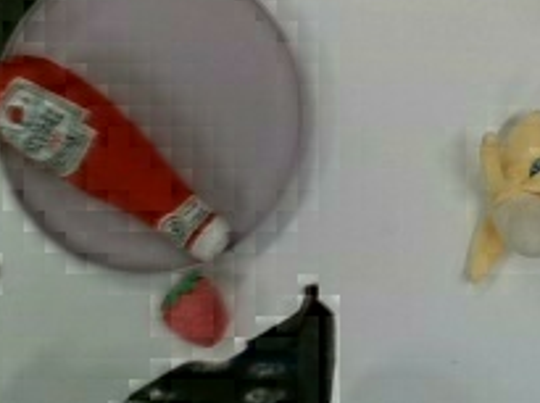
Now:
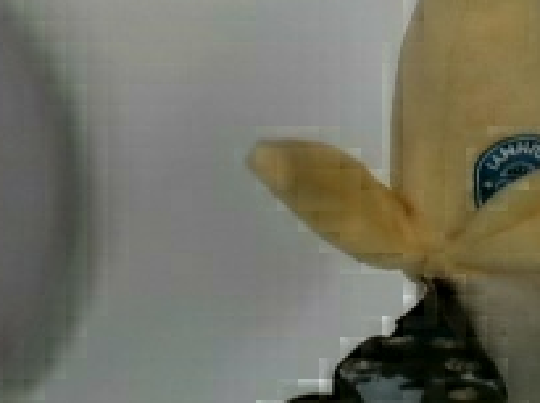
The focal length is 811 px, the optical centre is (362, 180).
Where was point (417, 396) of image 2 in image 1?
on the gripper
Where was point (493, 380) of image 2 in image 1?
on the gripper
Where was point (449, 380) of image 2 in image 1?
on the gripper
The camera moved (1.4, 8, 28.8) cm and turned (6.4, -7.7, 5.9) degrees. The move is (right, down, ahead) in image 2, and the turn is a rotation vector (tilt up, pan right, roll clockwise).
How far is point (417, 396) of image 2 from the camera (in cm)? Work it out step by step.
Match in image 1: it moves with the camera, so can't triangulate
Depth by eye ≈ 11.5 cm
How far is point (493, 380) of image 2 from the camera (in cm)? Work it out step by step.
Match in image 1: it moves with the camera, so can't triangulate
Depth by eye ≈ 12.3 cm
